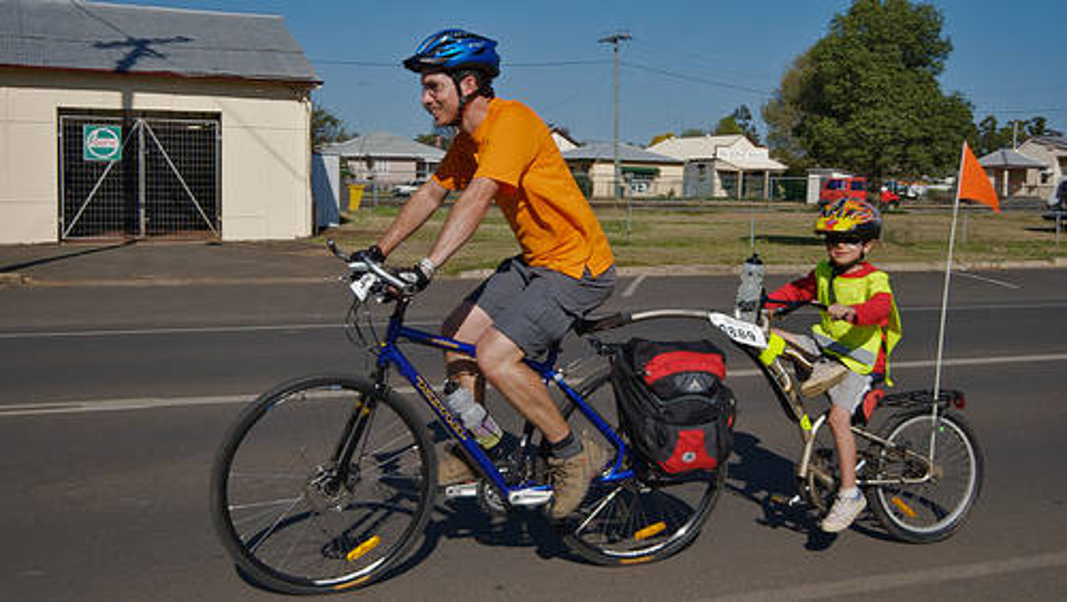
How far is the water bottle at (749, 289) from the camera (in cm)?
427.1
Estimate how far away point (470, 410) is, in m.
3.979
